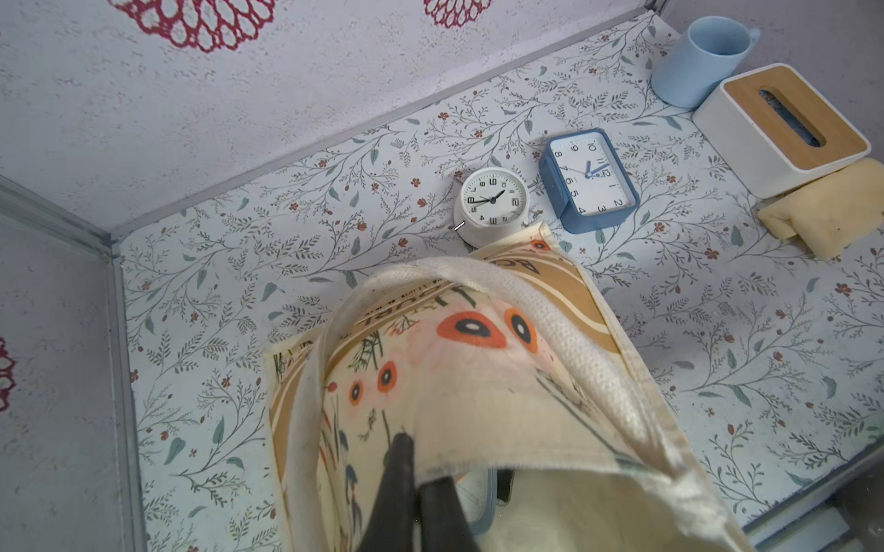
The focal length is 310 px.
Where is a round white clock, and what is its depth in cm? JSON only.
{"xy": [492, 202], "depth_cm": 44.3}
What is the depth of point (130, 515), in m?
0.386
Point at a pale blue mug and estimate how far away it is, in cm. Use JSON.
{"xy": [716, 43], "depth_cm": 51.7}
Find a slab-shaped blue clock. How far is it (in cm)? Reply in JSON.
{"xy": [587, 182], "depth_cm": 45.8}
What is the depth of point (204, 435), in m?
0.409
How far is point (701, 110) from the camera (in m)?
0.497
